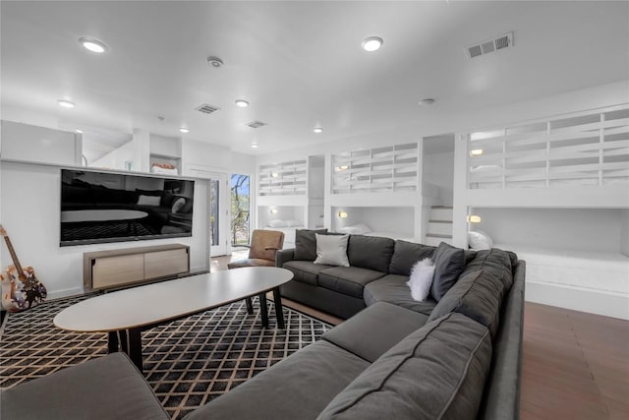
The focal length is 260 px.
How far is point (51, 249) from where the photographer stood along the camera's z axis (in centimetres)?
336

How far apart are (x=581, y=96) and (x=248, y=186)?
6.45 m

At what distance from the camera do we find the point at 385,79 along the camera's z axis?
2.89 m

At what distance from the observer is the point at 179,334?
2436 millimetres

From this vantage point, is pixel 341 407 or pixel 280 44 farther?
pixel 280 44

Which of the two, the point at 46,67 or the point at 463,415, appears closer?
the point at 463,415

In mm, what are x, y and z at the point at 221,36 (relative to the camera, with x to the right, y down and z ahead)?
(-782, -1455, 2217)

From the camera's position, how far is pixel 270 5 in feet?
6.10

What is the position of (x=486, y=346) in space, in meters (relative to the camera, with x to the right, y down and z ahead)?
(0.57, 0.45, 0.86)

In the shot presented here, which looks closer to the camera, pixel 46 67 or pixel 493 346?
pixel 493 346

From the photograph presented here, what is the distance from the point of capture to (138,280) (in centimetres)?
374

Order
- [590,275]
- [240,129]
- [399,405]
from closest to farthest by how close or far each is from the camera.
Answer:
[399,405], [590,275], [240,129]

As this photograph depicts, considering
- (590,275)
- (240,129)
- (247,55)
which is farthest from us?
(240,129)

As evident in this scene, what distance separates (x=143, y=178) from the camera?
13.5 feet

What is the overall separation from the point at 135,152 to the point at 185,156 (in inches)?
34.4

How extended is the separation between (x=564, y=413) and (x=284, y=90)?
3.65 metres

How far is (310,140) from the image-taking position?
18.1 ft

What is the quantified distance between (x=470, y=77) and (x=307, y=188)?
3676 millimetres

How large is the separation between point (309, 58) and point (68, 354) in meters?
3.24

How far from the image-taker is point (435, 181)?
5418 millimetres

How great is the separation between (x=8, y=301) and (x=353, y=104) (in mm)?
4564

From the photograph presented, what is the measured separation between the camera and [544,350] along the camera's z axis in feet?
7.52

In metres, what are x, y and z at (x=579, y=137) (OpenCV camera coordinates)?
(3.13, -0.86, 3.12)
